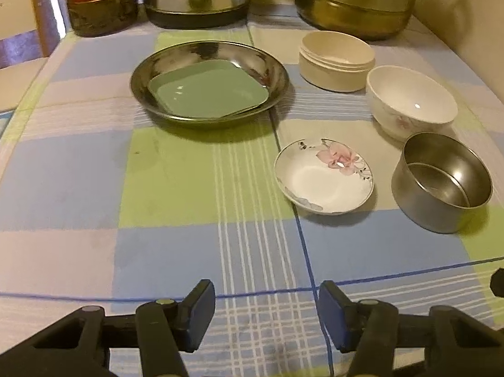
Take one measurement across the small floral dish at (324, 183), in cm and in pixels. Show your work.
Real size ≈ 10.1 cm
Edges: (276, 180), (372, 173)
Apparent size = sqrt((372 - 276)^2 + (180 - 173)^2) = 96 px
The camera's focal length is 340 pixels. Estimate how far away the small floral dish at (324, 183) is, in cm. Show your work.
Distance from the camera = focal length * real size / apparent size = 340 * 10.1 / 96 = 35.8 cm
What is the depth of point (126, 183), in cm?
33.7
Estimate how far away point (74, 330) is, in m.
0.080
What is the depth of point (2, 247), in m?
0.271
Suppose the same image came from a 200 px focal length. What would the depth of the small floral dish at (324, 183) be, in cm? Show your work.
Distance from the camera = focal length * real size / apparent size = 200 * 10.1 / 96 = 21.0 cm
